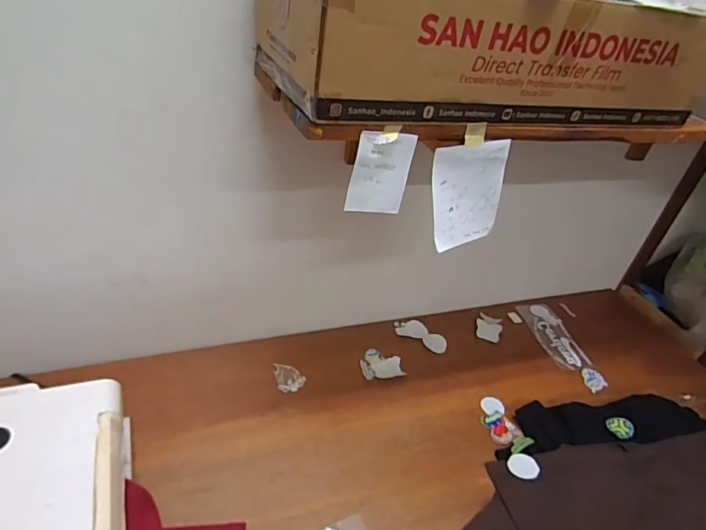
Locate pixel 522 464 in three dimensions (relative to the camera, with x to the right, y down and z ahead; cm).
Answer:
(34.5, 40.7, 96.7)

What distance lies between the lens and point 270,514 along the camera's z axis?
32.66 inches

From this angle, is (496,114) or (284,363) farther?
(284,363)

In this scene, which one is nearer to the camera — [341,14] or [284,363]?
[341,14]

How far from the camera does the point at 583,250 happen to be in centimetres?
149.1

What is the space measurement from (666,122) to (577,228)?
759 mm

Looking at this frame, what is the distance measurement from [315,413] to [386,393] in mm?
175

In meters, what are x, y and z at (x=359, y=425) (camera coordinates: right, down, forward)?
(0.012, 0.342, 0.997)

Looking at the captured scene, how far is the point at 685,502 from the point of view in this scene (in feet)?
3.081

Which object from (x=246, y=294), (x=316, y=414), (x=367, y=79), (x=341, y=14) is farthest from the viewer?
(x=246, y=294)

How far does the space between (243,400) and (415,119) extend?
2.341 feet

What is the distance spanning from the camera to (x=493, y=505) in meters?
0.898

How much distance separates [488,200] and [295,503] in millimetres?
630

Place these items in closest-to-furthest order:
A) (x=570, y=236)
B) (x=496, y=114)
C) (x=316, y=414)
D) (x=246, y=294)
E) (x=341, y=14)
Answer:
(x=341, y=14)
(x=496, y=114)
(x=316, y=414)
(x=246, y=294)
(x=570, y=236)

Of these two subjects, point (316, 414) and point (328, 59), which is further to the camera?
point (316, 414)

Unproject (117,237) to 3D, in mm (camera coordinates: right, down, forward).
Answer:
(-506, -59, 985)

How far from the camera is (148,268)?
3.367 ft

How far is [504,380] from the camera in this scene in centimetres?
116.4

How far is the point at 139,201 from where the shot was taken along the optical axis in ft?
3.185

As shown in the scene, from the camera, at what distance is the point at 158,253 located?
3.360 feet

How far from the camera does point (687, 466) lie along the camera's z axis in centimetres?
100.6

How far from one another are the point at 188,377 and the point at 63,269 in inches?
13.61

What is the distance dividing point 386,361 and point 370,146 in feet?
2.246
